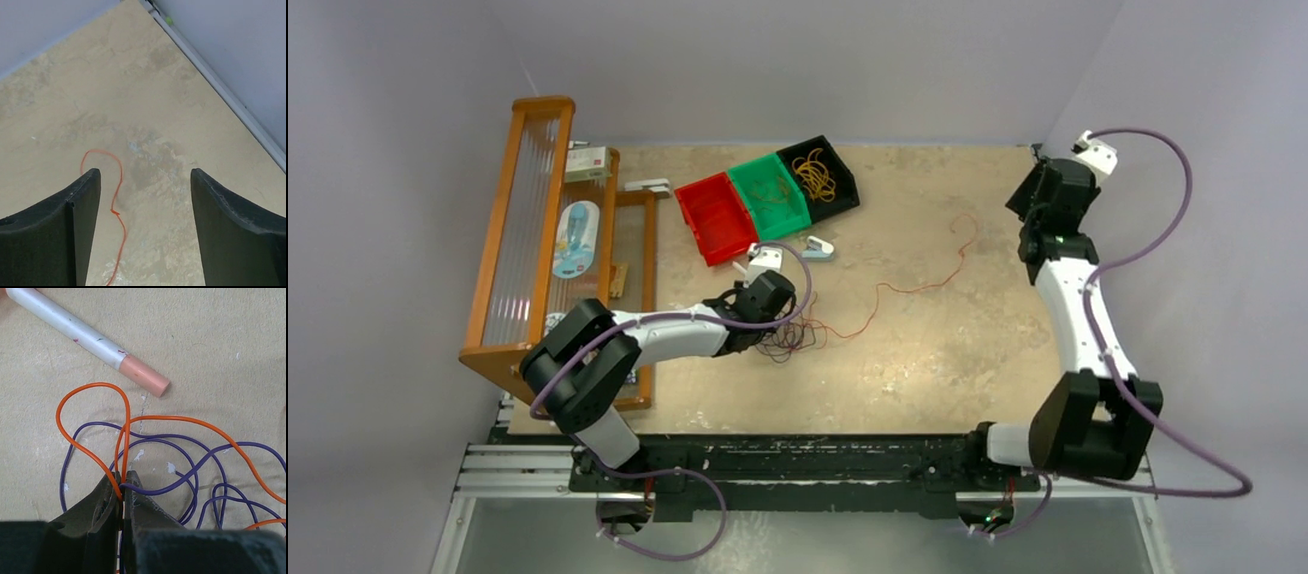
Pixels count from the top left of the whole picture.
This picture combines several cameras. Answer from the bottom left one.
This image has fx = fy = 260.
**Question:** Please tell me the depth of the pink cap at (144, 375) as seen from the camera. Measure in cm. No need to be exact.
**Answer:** Depth: 16cm.

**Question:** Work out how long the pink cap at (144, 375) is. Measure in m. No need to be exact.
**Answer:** Somewhere around 0.03m.

